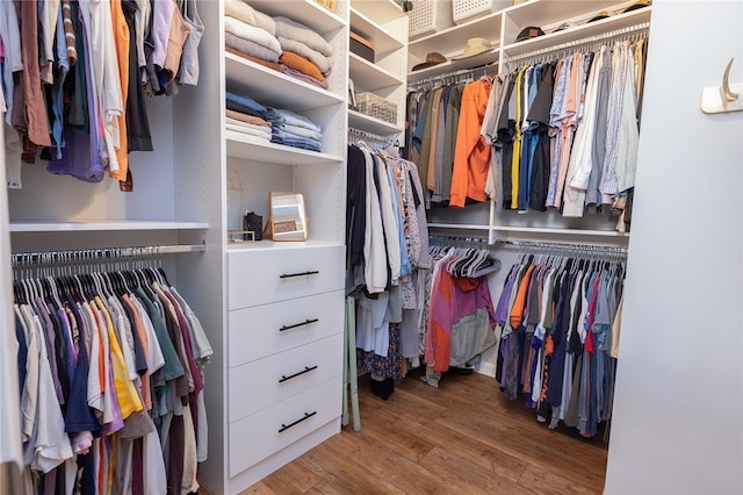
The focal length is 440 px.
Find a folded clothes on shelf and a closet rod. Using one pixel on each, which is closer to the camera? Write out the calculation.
Folded clothes on shelf: at (253, 35), depth ≈ 178.1 cm
Closet rod: at (99, 255), depth ≈ 156.4 cm
Depths: 156.4 < 178.1
Closer: closet rod
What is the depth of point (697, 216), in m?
1.25
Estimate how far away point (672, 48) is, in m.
1.27
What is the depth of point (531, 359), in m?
2.38
